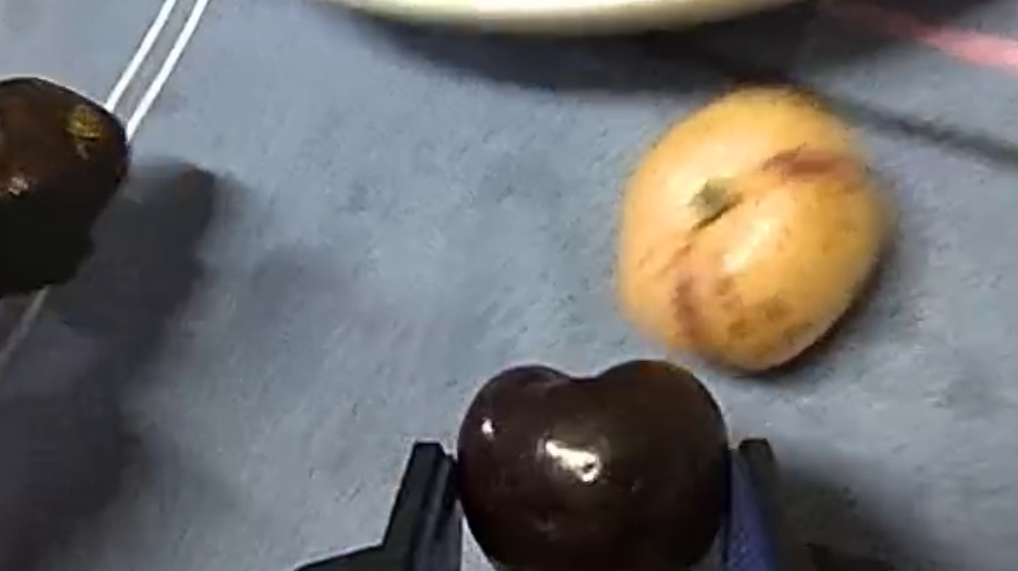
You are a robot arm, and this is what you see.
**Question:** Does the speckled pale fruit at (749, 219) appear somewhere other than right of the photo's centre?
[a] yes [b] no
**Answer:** b

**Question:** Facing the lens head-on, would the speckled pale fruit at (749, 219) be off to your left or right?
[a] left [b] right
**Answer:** a

